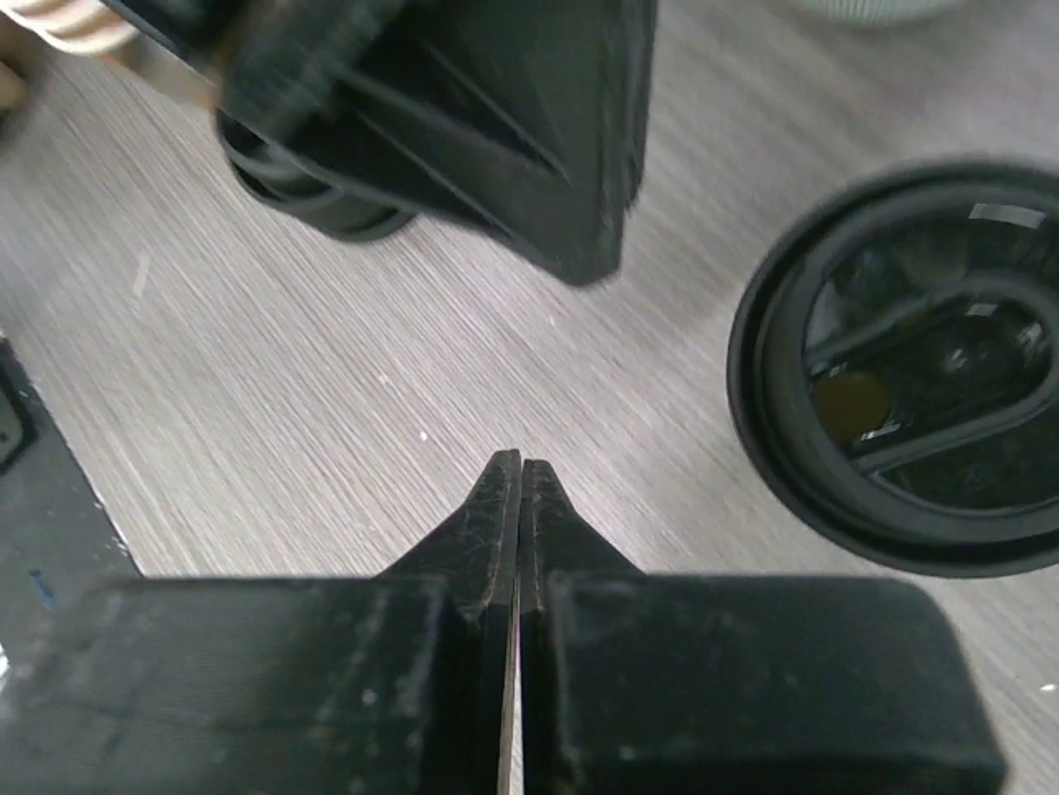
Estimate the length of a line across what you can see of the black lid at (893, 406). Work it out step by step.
Actual size ≈ 8.2 cm
Opposite edges: (893, 176), (893, 563)
Size in the image = 563 - 176 = 387 px
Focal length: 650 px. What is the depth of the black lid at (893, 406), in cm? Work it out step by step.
Depth = focal length × actual size / size in the image = 650 × 8.2 / 387 = 13.8 cm
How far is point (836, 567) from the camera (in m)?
0.238
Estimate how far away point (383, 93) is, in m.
0.098
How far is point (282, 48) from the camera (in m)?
0.089
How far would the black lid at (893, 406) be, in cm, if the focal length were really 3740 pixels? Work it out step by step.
Depth = focal length × actual size / size in the image = 3740 × 8.2 / 387 = 79.2 cm
